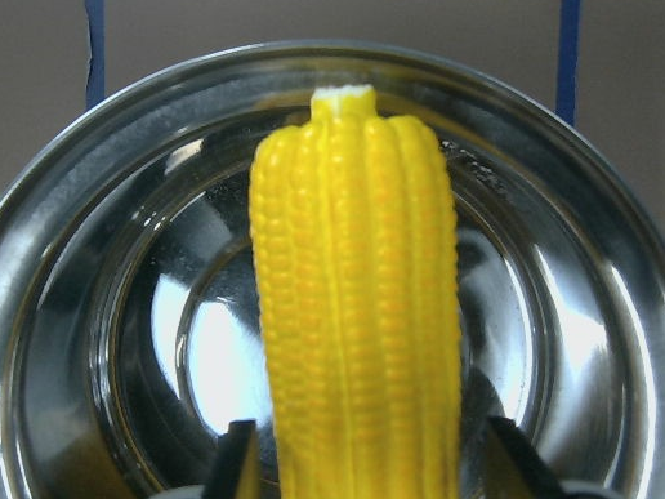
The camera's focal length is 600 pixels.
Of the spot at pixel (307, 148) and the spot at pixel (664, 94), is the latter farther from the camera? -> yep
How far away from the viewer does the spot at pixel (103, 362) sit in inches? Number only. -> 10.0
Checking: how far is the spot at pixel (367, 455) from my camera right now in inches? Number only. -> 6.5
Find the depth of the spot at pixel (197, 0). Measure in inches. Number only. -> 11.9
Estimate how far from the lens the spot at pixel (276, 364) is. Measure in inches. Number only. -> 6.7
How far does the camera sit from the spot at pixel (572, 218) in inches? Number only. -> 7.7
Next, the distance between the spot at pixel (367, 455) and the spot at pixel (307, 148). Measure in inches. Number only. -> 3.4
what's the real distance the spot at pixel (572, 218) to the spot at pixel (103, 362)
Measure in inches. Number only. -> 7.6
